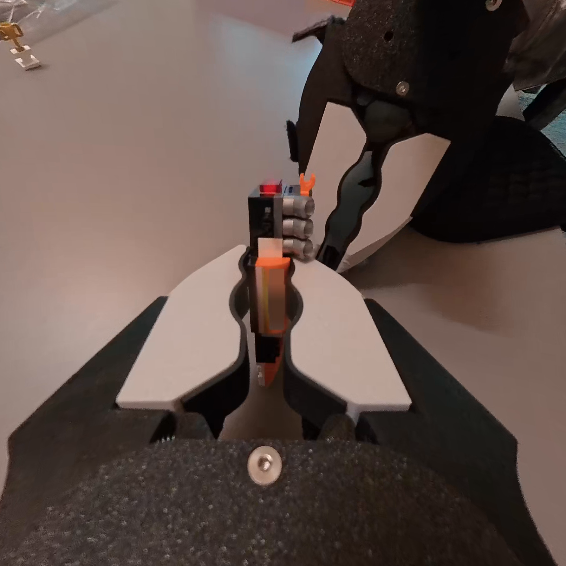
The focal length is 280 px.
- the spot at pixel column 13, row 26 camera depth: 9.2 in.
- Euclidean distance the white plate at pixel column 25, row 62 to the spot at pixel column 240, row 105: 8.4 in.
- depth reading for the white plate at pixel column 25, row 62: 10.0 in.
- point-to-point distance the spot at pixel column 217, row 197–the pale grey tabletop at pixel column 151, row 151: 3.0 in.
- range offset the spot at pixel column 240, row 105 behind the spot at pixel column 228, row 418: 4.5 in.
